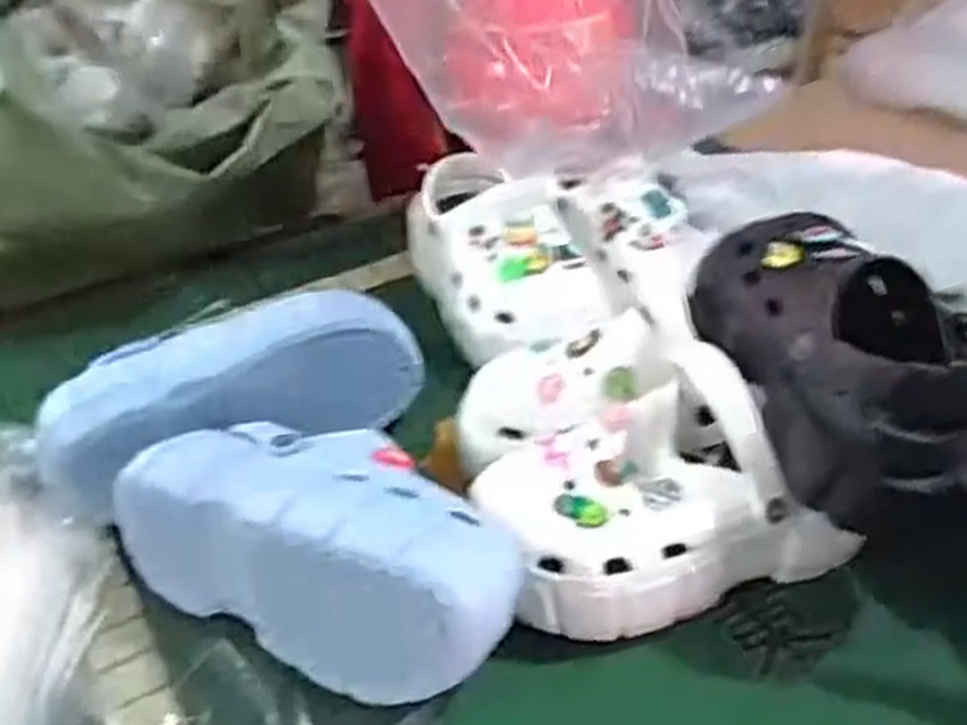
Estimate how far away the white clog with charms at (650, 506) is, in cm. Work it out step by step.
Opposite edges: (516, 617), (777, 465)
Real size ≈ 17.7 cm
Size in pixels = sqrt((777 - 516)^2 + (617 - 465)^2) = 302 px
Focal length ≈ 1030 px
Depth = focal length * real size / size in pixels = 1030 * 17.7 / 302 = 60.4 cm
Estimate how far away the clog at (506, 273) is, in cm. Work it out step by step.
Opposite edges: (443, 158), (541, 342)
Real size ≈ 16.8 cm
Size in pixels = sqrt((541 - 443)^2 + (342 - 158)^2) = 208 px
Depth = focal length * real size / size in pixels = 1030 * 16.8 / 208 = 83.2 cm
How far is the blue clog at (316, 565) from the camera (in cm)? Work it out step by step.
Opposite edges: (140, 451), (500, 643)
Real size ≈ 23.6 cm
Size in pixels = sqrt((500 - 140)^2 + (643 - 451)^2) = 408 px
Depth = focal length * real size / size in pixels = 1030 * 23.6 / 408 = 59.6 cm
